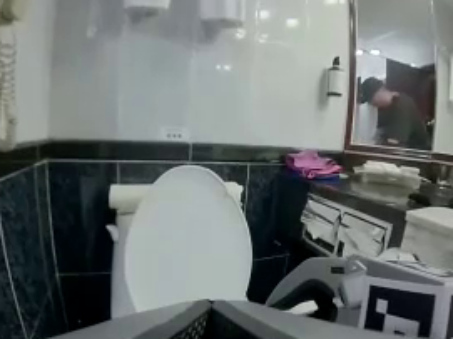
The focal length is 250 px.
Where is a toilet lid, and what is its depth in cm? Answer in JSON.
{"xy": [188, 249], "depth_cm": 66.6}
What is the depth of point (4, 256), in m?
0.414
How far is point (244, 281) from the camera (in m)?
0.708
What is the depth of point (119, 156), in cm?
78.2
